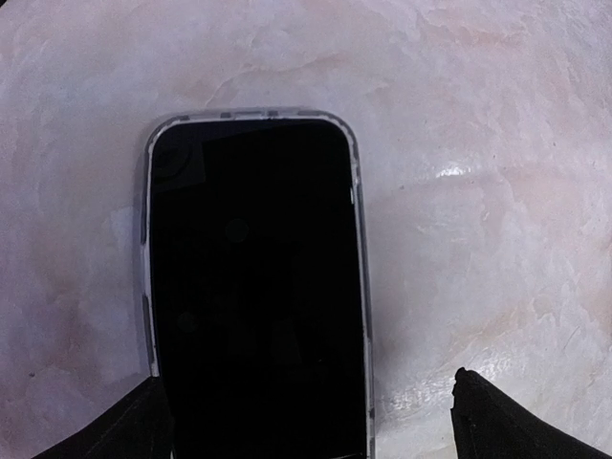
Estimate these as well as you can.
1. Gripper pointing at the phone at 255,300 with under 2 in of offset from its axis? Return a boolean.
true
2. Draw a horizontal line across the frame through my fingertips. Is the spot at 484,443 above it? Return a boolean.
false
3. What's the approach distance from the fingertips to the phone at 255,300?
26 mm
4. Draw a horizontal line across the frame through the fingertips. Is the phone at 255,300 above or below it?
above
